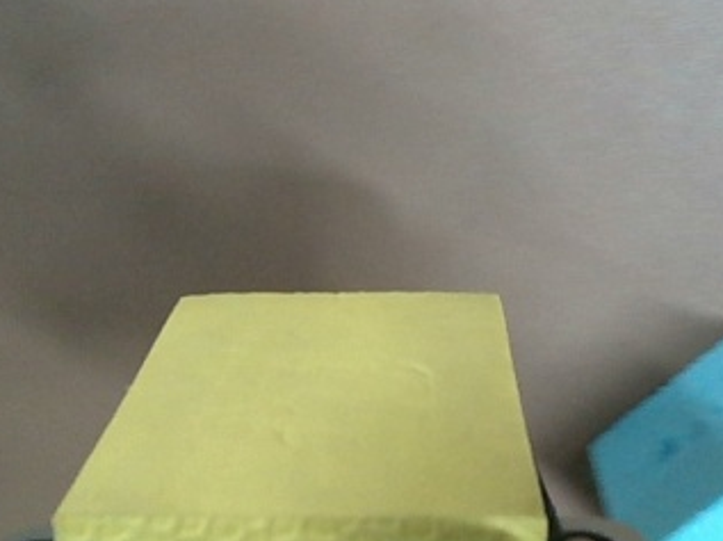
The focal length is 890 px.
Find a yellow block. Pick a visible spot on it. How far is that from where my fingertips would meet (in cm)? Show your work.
Where the fingertips would meet: pixel (333, 466), depth ≈ 16.4 cm
Yellow block: pixel (302, 507), depth ≈ 10.8 cm
Forward = object depth − fingertip depth = 10.8 − 16.4 = -5.6 cm
Right of the fingertips ≈ 0.0 cm
Down from the fingertips ≈ -1.5 cm
Total distance = √(forward² + right² + down²) = √((-5.6)² + 0.0² + (-1.5)²) = 5.8 cm
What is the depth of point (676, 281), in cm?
24.5
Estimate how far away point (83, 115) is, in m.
0.25
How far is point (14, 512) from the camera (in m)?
0.28
